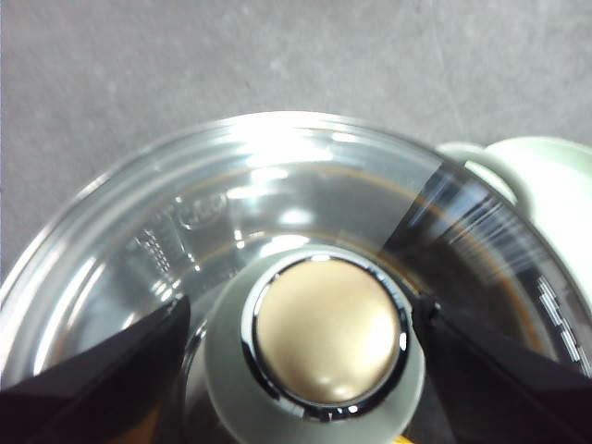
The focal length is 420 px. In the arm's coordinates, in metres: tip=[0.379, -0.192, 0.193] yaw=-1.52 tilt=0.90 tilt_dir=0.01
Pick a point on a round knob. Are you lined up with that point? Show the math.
Round knob: pixel (327, 326)
Going straight down, the gripper lands at: (302, 307)
Offset right in the image ≈ 0.005 m
Offset up in the image ≈ -0.010 m
Image right, in the arm's axes = (cos(yaw), sin(yaw)) = (cos(-1.52), sin(-1.52)) = (0.051, -0.999)
Image up, in the arm's axes = (-sin(yaw), cos(yaw)) = (0.999, 0.051)
Move = offset right × image right + offset up × image up = 0.005 × (0.051, -0.999) + (-0.010) × (0.999, 0.051) = (-0.010, -0.006) m
Goal = tip + move = (0.379, -0.192) + (-0.010, -0.006) = (0.369, -0.198) m
Distance to move = √((-0.010)² + (-0.006)²) = 0.012 m
Lined up (within 0.02 m)? 0.012 < 0.02, so yes
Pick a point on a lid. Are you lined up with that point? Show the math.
Lid: pixel (235, 191)
Going straight down, the gripper lands at: (302, 307)
Offset right in the image ≈ -0.033 m
Offset up in the image ≈ 0.083 m
Image right, in the arm's axes = (cos(yaw), sin(yaw)) = (cos(-1.52), sin(-1.52)) = (0.051, -0.999)
Image up, in the arm's axes = (-sin(yaw), cos(yaw)) = (0.999, 0.051)
Move = offset right × image right + offset up × image up = -0.033 × (0.051, -0.999) + 0.083 × (0.999, 0.051) = (0.081, 0.037) m
Goal = tip + move = (0.379, -0.192) + (0.081, 0.037) = (0.460, -0.155) m
Distance to move = √(0.081² + 0.037²) = 0.089 m
Lined up (within 0.02 m)? 0.089 ≥ 0.02, so no
